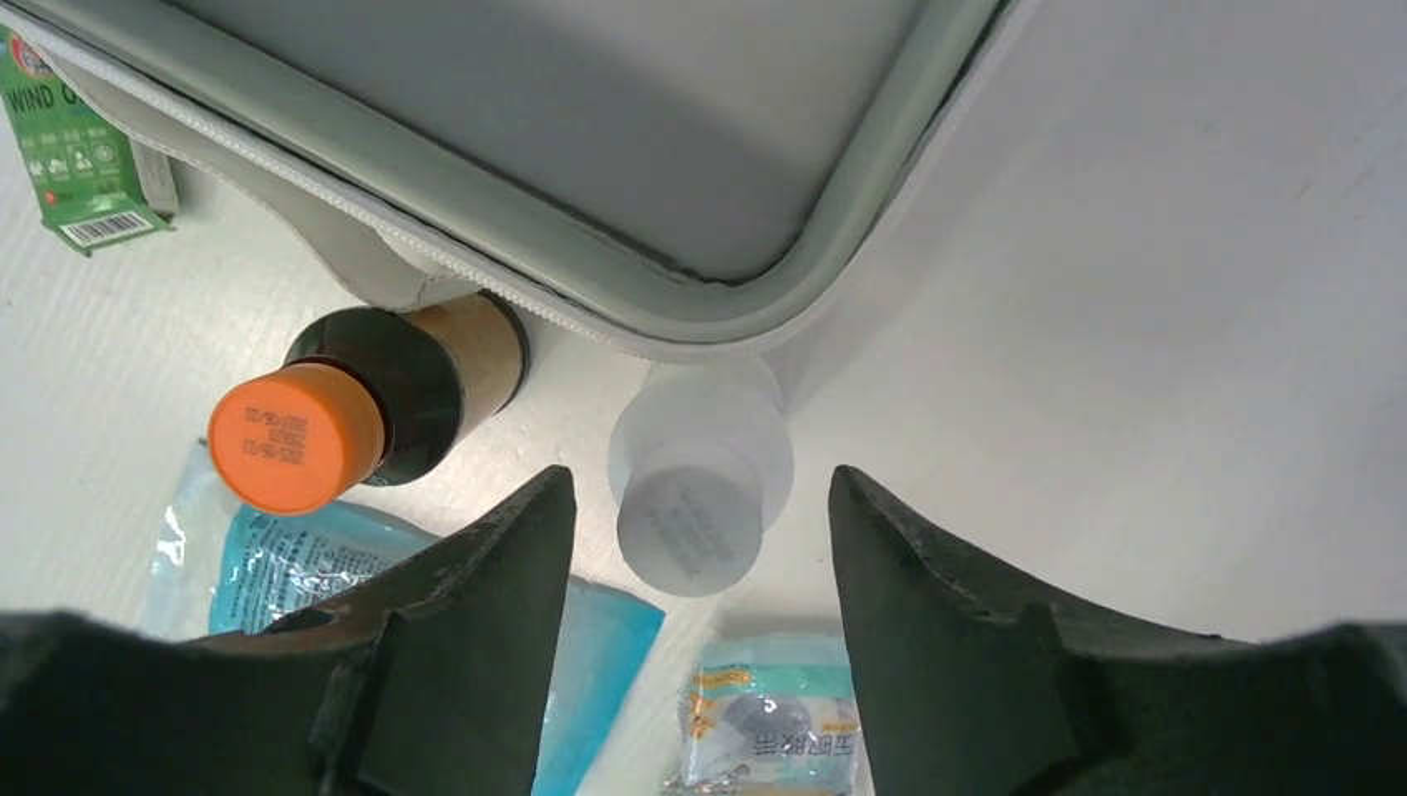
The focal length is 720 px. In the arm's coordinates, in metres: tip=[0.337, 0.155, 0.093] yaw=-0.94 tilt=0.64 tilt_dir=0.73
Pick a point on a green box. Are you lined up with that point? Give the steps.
Green box: at (105, 189)
Where the gripper would land if lowered straight down: (700, 480)
Gap right in the picture ≈ -0.178 m
Gap up in the picture ≈ 0.060 m
Picture right, in the arm's axes = (cos(yaw), sin(yaw)) = (cos(-0.94), sin(-0.94)) = (0.590, -0.808)
Picture up, in the arm's axes = (-sin(yaw), cos(yaw)) = (0.808, 0.590)
Move = gap right × picture right + gap up × picture up = -0.178 × (0.590, -0.808) + 0.060 × (0.808, 0.590) = (-0.057, 0.179) m
New position = tip + move = (0.337, 0.155) + (-0.057, 0.179) = (0.280, 0.334) m
Distance to move = √((-0.057)² + 0.179²) = 0.188 m
Lined up (within 0.02 m)? 0.188 ≥ 0.02, so no
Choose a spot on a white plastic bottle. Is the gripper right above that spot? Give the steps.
White plastic bottle: at (701, 443)
Where the gripper would land if lowered straight down: (700, 480)
Gap right in the picture ≈ 0.001 m
Gap up in the picture ≈ 0.009 m
Picture right, in the arm's axes = (cos(yaw), sin(yaw)) = (cos(-0.94), sin(-0.94)) = (0.590, -0.808)
Picture up, in the arm's axes = (-sin(yaw), cos(yaw)) = (0.808, 0.590)
Move = gap right × picture right + gap up × picture up = 0.001 × (0.590, -0.808) + 0.009 × (0.808, 0.590) = (0.008, 0.005) m
New position = tip + move = (0.337, 0.155) + (0.008, 0.005) = (0.345, 0.160) m
Distance to move = √(0.008² + 0.005²) = 0.009 m
Lined up (within 0.02 m)? 0.009 < 0.02, so yes
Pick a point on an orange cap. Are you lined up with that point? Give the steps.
Orange cap: at (296, 422)
Where the gripper would land if lowered straight down: (700, 480)
Gap right in the picture ≈ -0.077 m
Gap up in the picture ≈ 0.015 m
Picture right, in the arm's axes = (cos(yaw), sin(yaw)) = (cos(-0.94), sin(-0.94)) = (0.590, -0.808)
Picture up, in the arm's axes = (-sin(yaw), cos(yaw)) = (0.808, 0.590)
Move = gap right × picture right + gap up × picture up = -0.077 × (0.590, -0.808) + 0.015 × (0.808, 0.590) = (-0.033, 0.071) m
New position = tip + move = (0.337, 0.155) + (-0.033, 0.071) = (0.304, 0.226) m
Distance to move = √((-0.033)² + 0.071²) = 0.078 m
Lined up (within 0.02 m)? 0.078 ≥ 0.02, so no
